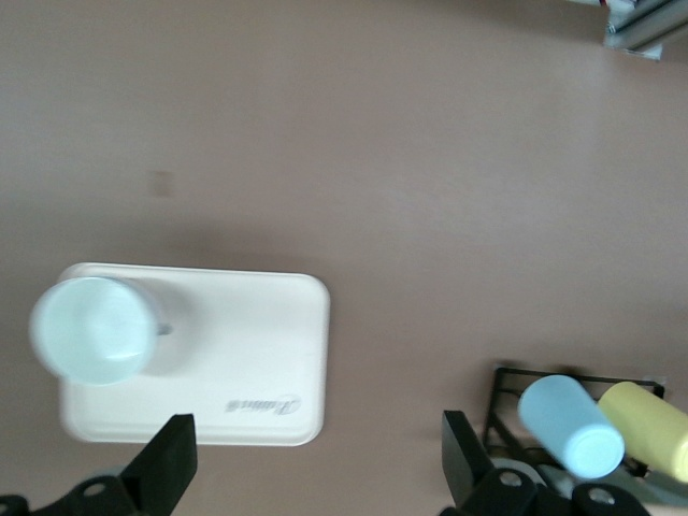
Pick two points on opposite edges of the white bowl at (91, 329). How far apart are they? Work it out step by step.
Real size ≈ 11.7 cm
Edge pixels: (95, 277), (95, 385)
Size in the image = 385 - 277 = 108 px
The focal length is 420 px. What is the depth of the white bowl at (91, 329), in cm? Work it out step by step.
Depth = focal length × real size / size in the image = 420 × 11.7 / 108 = 45.5 cm
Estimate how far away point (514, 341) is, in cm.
53.2
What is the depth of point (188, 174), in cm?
47.8
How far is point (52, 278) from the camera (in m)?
0.484
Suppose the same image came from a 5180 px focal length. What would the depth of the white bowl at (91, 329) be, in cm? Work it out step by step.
Depth = focal length × real size / size in the image = 5180 × 11.7 / 108 = 561.2 cm
